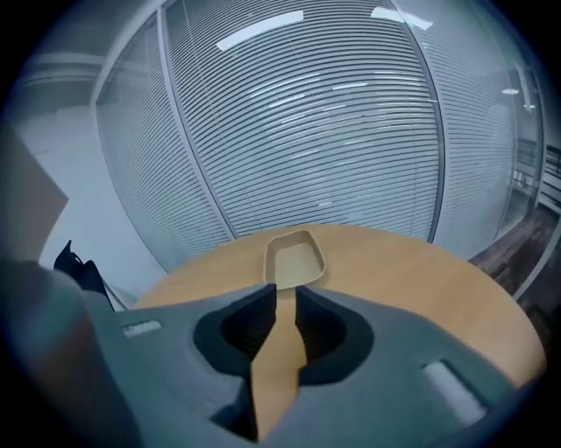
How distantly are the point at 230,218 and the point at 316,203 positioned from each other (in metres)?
0.439

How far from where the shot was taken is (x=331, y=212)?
0.588m

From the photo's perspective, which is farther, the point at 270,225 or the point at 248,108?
the point at 270,225

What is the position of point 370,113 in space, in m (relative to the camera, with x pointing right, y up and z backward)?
(0.349, 0.430, -0.374)

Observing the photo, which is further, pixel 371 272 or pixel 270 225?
pixel 270 225

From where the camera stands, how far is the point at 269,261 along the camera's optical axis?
1.010 feet

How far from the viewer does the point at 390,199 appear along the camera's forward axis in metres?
0.518

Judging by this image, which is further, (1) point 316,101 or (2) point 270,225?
(2) point 270,225

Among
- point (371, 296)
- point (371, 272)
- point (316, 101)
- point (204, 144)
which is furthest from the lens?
point (204, 144)

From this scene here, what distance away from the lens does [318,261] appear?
0.283 m

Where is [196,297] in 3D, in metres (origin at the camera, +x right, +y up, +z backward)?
(-0.229, -0.202, -0.294)

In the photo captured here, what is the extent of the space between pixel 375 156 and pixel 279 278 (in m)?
0.588

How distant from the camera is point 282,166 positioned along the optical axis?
0.528 m

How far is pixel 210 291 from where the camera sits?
300mm

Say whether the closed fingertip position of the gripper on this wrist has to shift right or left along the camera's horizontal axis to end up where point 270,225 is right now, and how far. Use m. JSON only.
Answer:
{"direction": "left", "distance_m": 0.050}

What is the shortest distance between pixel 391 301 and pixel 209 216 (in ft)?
2.655

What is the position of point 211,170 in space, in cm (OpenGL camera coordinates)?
(-33.5, 25.0, -56.8)

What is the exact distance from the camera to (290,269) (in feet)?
0.962

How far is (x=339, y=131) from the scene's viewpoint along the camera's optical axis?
0.434 meters

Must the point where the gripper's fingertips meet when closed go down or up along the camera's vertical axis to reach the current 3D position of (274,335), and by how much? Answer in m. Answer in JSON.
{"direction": "down", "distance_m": 0.127}

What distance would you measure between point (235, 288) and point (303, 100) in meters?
0.664

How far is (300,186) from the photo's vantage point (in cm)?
55.8

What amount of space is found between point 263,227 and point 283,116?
1.662ft

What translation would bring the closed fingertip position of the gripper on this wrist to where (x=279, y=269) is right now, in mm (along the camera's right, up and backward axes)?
(1, -59, -199)

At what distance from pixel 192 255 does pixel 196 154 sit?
29.20 inches

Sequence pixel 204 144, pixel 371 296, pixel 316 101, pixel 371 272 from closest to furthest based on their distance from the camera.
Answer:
pixel 371 296
pixel 371 272
pixel 316 101
pixel 204 144

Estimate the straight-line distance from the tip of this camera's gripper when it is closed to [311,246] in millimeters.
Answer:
244
